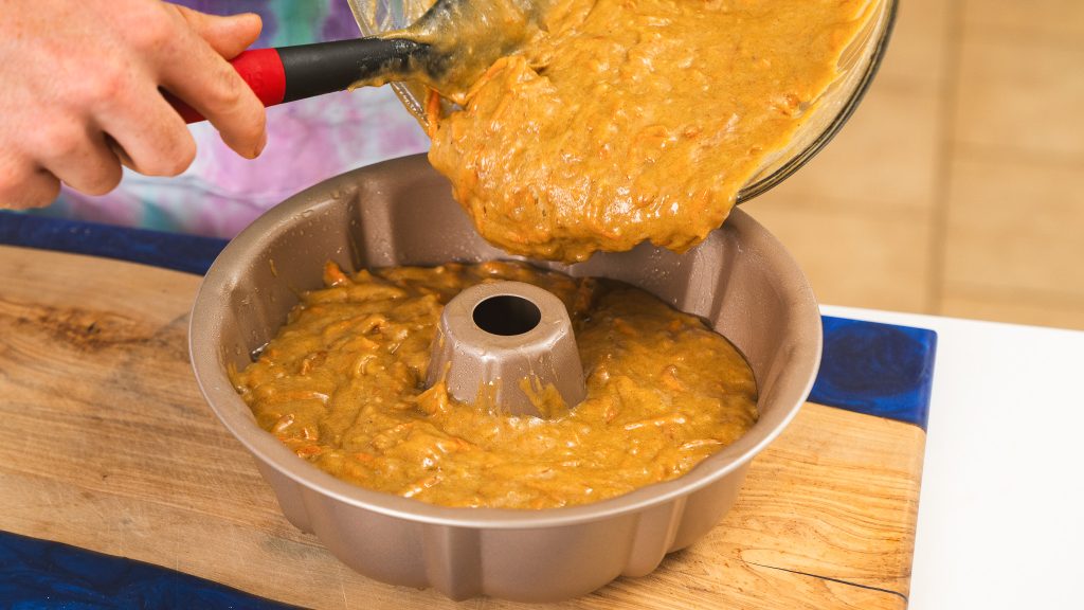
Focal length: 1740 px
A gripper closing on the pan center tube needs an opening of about 6.4 cm.
